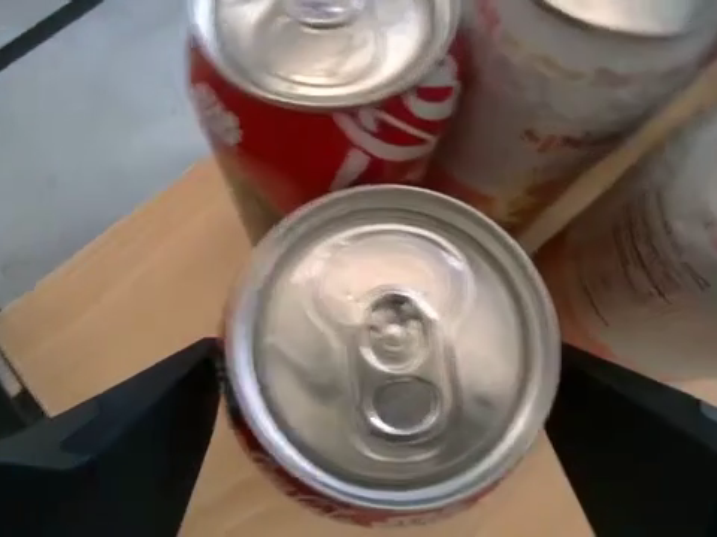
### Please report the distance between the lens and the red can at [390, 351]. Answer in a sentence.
Relative to the camera, the red can at [390, 351] sits at a depth of 8.1 centimeters.

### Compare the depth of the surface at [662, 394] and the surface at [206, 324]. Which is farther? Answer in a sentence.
Of the surface at [662, 394] and the surface at [206, 324], the one sitting further away is the surface at [206, 324].

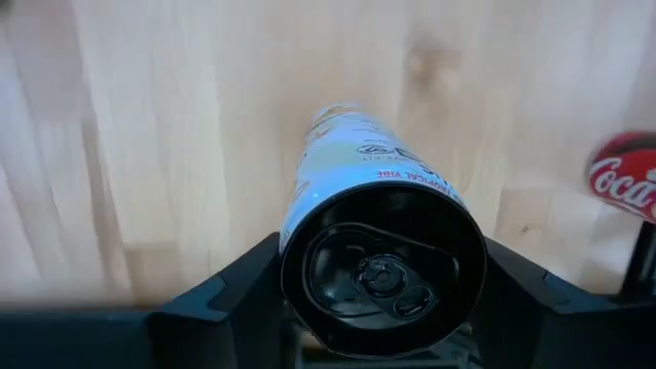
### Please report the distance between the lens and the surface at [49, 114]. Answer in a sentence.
Relative to the camera, the surface at [49, 114] sits at a depth of 25.0 centimeters.

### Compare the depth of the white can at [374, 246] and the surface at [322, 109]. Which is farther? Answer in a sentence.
Of the white can at [374, 246] and the surface at [322, 109], the one sitting further away is the surface at [322, 109].

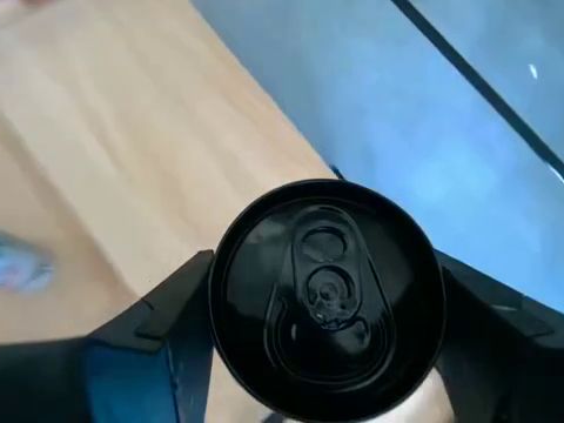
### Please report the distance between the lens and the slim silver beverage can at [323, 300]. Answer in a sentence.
Relative to the camera, the slim silver beverage can at [323, 300] sits at a depth of 9.2 centimeters.

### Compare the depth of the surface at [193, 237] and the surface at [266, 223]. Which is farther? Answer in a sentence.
Of the surface at [193, 237] and the surface at [266, 223], the one sitting further away is the surface at [193, 237].

